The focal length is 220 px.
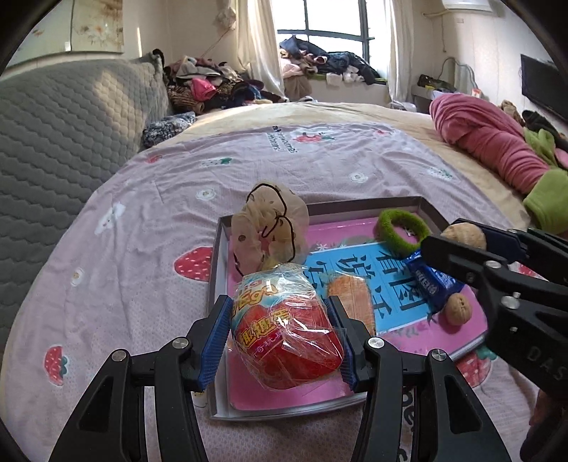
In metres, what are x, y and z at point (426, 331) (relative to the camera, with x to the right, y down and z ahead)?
(0.145, 0.087, 0.170)

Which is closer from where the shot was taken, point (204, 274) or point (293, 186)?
point (204, 274)

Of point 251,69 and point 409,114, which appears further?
point 251,69

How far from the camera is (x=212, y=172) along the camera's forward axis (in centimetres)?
41.7

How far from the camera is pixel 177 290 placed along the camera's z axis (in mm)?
228

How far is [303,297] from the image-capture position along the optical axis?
0.325 ft

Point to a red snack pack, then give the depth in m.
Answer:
(288, 331), 0.086 m

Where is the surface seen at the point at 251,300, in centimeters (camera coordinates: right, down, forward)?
(-1.4, 2.7, 10.1)

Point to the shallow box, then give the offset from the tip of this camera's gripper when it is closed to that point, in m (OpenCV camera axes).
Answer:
(431, 213), offset (0.225, -0.079, 0.138)

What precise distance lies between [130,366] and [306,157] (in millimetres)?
457

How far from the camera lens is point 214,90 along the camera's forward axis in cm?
116.9

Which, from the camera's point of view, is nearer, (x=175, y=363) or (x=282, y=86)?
(x=175, y=363)

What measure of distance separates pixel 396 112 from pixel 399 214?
1.247 meters

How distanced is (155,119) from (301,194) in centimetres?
111.8

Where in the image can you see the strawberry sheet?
(142, 220)

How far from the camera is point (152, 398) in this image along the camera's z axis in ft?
0.443

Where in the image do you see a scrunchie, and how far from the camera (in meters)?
(270, 227), 0.233 meters

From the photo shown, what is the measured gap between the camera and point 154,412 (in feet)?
0.411

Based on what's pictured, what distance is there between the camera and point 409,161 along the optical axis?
42.8cm

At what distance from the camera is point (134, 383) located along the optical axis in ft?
0.188

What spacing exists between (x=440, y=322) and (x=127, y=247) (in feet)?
1.390
